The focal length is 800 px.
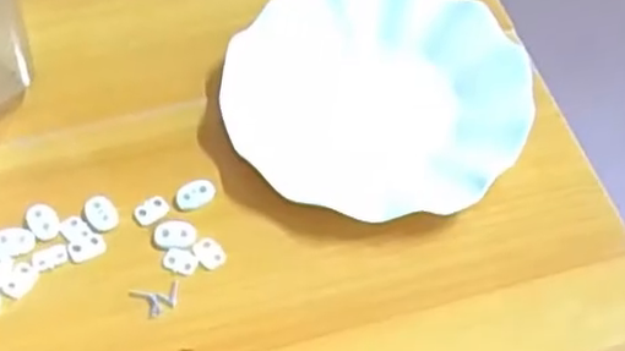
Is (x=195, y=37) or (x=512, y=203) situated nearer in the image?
(x=512, y=203)

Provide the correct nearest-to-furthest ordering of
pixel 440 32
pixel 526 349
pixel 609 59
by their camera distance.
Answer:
pixel 526 349, pixel 440 32, pixel 609 59

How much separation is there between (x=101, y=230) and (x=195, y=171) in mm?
64

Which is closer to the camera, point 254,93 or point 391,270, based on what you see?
point 391,270

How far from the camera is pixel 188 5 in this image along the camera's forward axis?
0.567 meters

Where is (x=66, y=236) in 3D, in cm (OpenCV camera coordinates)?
(-13.8, 3.4, 45.3)

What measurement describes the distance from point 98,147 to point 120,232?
0.069 m

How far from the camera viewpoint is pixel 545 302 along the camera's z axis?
1.421 feet

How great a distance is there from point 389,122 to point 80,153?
19.1 cm

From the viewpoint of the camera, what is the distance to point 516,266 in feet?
1.452

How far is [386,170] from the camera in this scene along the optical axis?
0.462 metres

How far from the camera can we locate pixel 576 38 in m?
1.762

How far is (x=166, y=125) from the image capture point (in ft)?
1.656

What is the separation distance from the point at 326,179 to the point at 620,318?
0.179m

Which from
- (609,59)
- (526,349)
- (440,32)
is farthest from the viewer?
(609,59)

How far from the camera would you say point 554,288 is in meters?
0.437

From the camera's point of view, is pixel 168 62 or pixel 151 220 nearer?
pixel 151 220

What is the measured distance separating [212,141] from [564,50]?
57.05 inches

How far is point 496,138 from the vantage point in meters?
0.468

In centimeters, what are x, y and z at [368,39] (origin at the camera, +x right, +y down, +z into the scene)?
(3.7, -9.0, 52.8)

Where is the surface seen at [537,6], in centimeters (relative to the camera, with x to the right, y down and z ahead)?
(49.7, -37.4, 174.7)

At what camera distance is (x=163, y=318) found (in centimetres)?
42.7

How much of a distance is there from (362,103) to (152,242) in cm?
15.7
